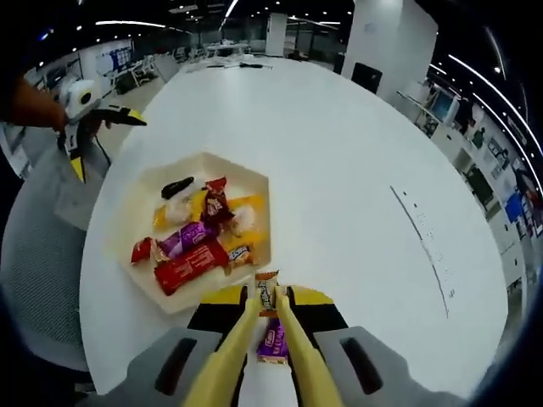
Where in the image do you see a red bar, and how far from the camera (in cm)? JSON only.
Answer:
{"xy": [191, 263], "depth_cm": 17.2}

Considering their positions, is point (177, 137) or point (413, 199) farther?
point (177, 137)

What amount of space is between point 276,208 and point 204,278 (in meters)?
0.13

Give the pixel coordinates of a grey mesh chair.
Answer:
(34,271)

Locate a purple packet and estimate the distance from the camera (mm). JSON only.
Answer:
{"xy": [191, 238], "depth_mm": 186}

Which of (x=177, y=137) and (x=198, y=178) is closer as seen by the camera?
(x=198, y=178)

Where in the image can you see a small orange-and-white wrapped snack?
(266, 287)

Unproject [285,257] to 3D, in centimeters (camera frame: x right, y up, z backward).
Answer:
(2.0, -5.9, -20.7)

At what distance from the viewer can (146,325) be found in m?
0.14

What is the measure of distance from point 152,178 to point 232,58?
131.9 cm

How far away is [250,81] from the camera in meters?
0.62

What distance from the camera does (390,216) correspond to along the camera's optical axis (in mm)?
257

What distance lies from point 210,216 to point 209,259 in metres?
0.05

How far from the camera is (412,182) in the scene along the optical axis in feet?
1.06

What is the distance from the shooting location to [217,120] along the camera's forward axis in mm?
384

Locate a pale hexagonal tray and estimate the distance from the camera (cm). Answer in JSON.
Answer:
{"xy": [140, 203], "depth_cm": 21.3}

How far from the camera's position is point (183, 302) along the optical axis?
0.477 feet

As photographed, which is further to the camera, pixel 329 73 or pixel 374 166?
pixel 329 73

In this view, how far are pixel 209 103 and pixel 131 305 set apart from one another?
0.53 m

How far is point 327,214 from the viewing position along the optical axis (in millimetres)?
248

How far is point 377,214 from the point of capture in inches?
10.08

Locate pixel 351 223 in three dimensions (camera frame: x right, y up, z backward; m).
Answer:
(0.122, -0.023, -0.243)
